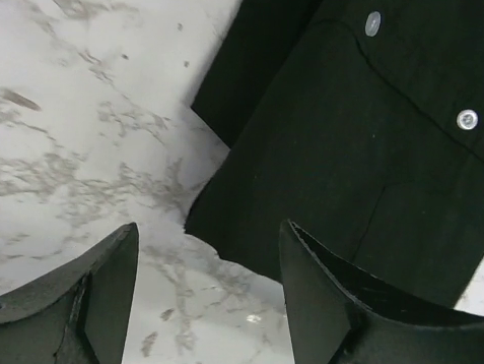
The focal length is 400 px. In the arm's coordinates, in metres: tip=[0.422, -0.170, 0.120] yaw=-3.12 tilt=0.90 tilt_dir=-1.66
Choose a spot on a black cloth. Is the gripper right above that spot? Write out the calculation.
Black cloth: at (353, 150)
Where the gripper would land: (193, 220)
Error right in the image ≈ 0.086 m
Error up in the image ≈ 0.036 m
Image right, in the arm's axes = (cos(yaw), sin(yaw)) = (cos(-3.12), sin(-3.12)) = (-1.000, -0.022)
Image up, in the arm's axes = (-sin(yaw), cos(yaw)) = (0.022, -1.000)
Move = error right × image right + error up × image up = 0.086 × (-1.000, -0.022) + 0.036 × (0.022, -1.000) = (-0.085, -0.038) m
Target = tip + move = (0.422, -0.170) + (-0.085, -0.038) = (0.337, -0.208) m
Distance to move = √((-0.085)² + (-0.038)²) = 0.093 m
Lined up (within 0.02 m)? 0.093 ≥ 0.02, so no
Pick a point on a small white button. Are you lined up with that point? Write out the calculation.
Small white button: at (468, 118)
Where the gripper would land: (193, 220)
Error right in the image ≈ 0.163 m
Error up in the image ≈ 0.056 m
Image right, in the arm's axes = (cos(yaw), sin(yaw)) = (cos(-3.12), sin(-3.12)) = (-1.000, -0.022)
Image up, in the arm's axes = (-sin(yaw), cos(yaw)) = (0.022, -1.000)
Move = error right × image right + error up × image up = 0.163 × (-1.000, -0.022) + 0.056 × (0.022, -1.000) = (-0.162, -0.060) m
Target = tip + move = (0.422, -0.170) + (-0.162, -0.060) = (0.260, -0.230) m
Distance to move = √((-0.162)² + (-0.060)²) = 0.173 m
Lined up (within 0.02 m)? 0.173 ≥ 0.02, so no
